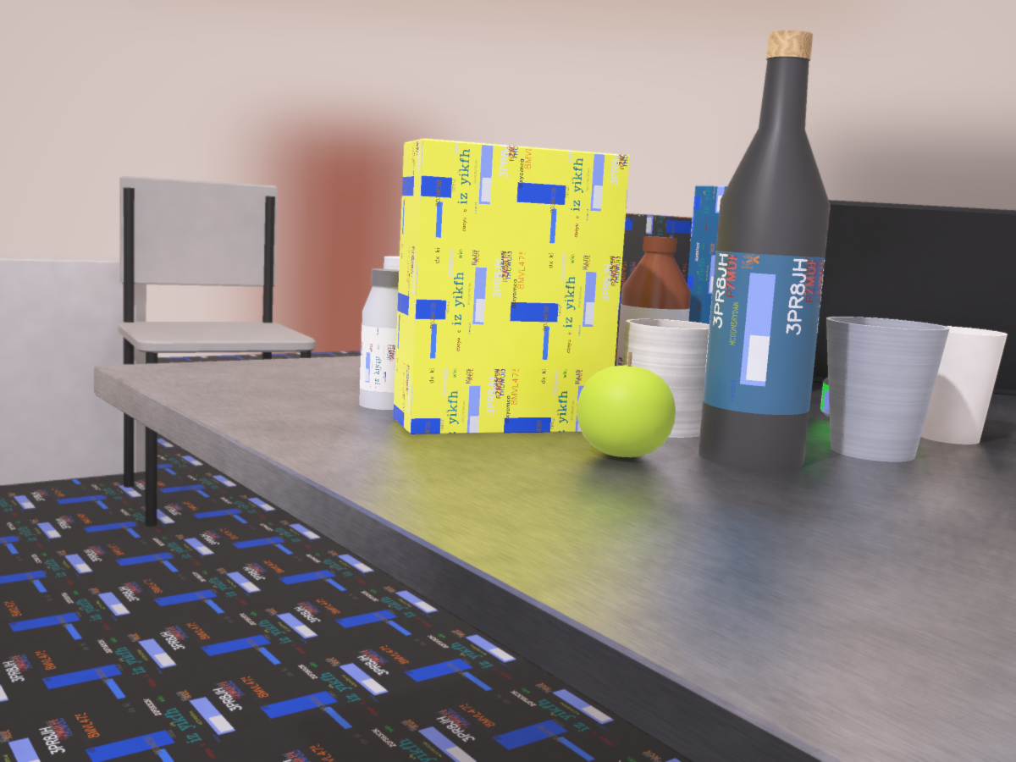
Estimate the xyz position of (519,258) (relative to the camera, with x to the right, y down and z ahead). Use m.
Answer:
(0.009, -0.092, 0.788)

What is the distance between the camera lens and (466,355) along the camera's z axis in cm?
78.7

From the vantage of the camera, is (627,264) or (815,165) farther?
(627,264)

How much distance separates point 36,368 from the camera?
283.6 cm

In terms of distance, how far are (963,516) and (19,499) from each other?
8.546ft

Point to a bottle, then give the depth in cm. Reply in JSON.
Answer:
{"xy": [379, 341], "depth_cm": 86.6}

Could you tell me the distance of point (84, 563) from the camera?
89.73 inches

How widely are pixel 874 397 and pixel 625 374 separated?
0.643 ft

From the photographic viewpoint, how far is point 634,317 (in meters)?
0.934

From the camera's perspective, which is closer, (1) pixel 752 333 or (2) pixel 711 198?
(1) pixel 752 333

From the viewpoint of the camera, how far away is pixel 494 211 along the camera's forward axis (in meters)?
0.775

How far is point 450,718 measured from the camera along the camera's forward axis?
5.489 feet

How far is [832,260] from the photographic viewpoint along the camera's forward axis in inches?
42.50

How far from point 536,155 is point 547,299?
108mm

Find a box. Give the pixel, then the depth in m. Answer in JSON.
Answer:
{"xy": [505, 284], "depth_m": 0.788}

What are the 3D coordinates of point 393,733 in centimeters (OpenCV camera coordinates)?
(-17.8, 54.6, 161.4)

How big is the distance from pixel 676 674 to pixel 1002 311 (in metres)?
0.866

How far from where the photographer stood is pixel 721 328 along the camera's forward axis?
73.5cm

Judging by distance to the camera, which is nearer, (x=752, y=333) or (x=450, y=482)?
(x=450, y=482)
